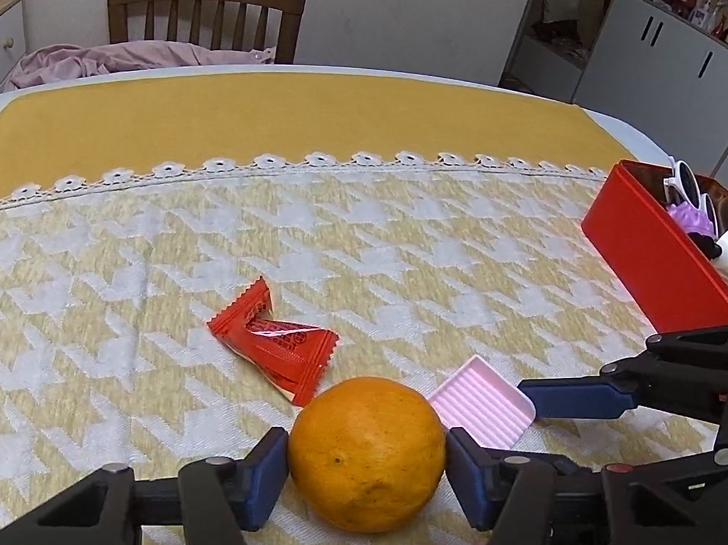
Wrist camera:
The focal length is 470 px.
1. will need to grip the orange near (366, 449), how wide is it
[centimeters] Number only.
4.8
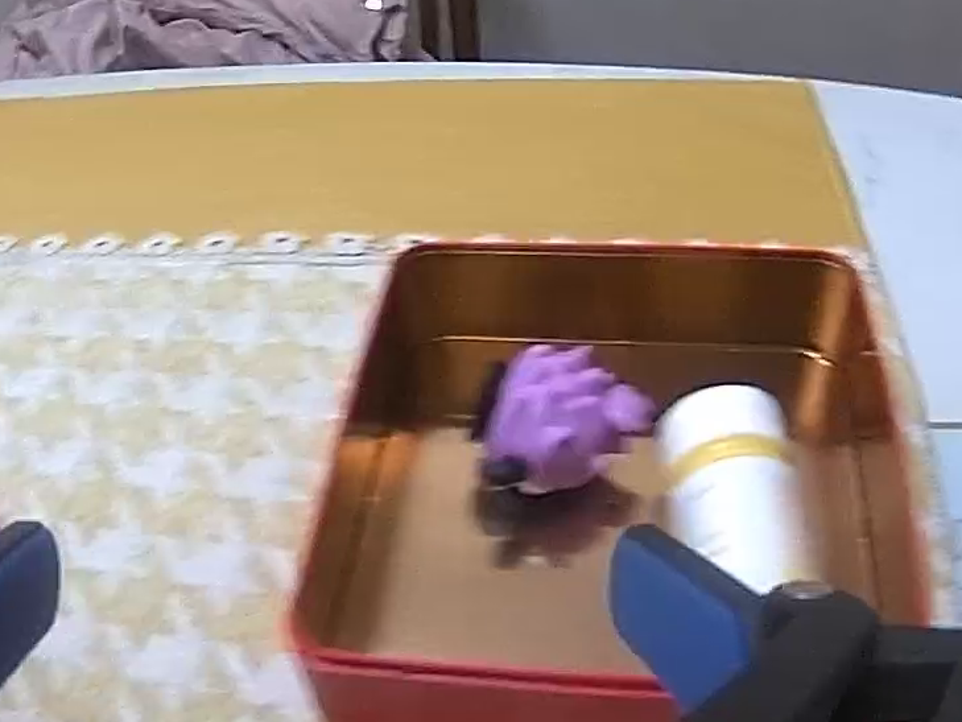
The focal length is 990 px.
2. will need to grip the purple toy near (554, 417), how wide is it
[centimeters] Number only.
5.7
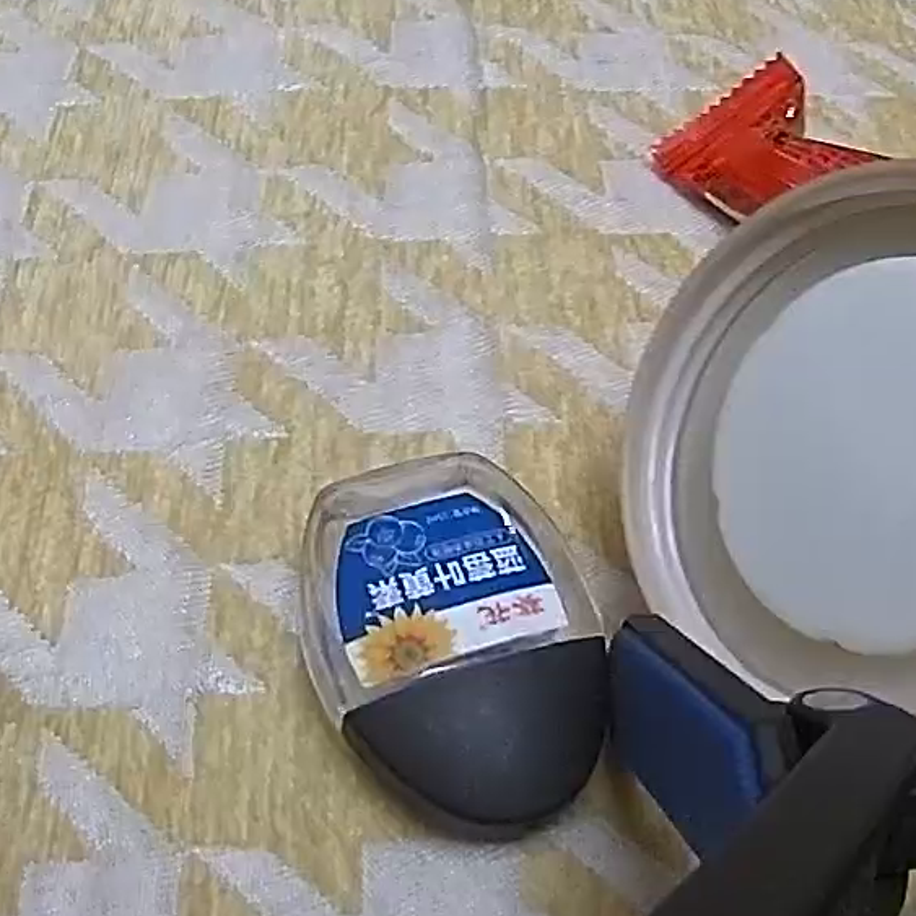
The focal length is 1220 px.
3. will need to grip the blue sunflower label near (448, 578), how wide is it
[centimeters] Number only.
2.8
